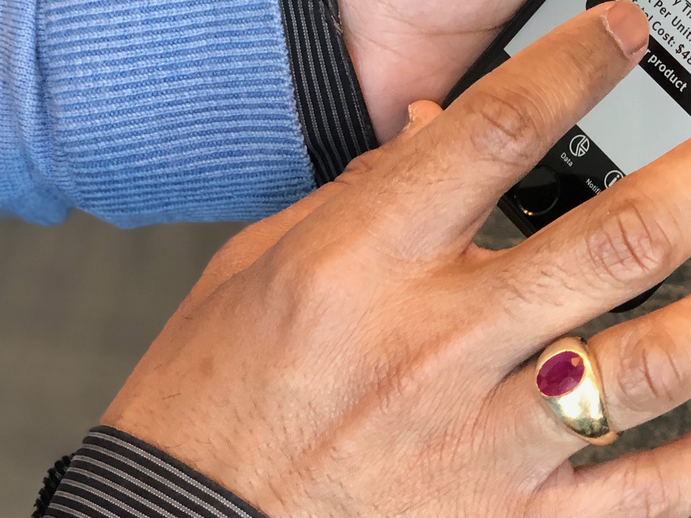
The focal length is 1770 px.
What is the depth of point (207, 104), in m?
0.449
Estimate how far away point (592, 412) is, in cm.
34.9
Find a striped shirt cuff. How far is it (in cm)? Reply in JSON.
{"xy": [318, 36], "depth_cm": 45.2}
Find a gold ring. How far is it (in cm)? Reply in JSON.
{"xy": [575, 389], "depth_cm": 34.8}
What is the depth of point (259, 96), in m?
0.449
